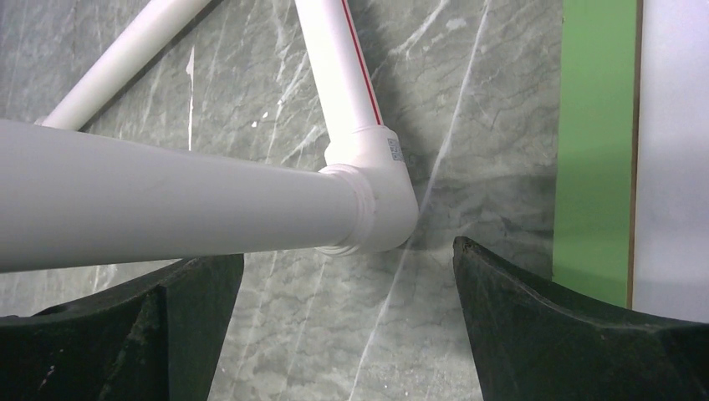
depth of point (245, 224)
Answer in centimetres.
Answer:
9
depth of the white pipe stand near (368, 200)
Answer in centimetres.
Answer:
13
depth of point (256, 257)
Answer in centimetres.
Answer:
22
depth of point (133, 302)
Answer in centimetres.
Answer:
8
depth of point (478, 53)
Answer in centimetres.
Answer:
15
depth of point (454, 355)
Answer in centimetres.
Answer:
15
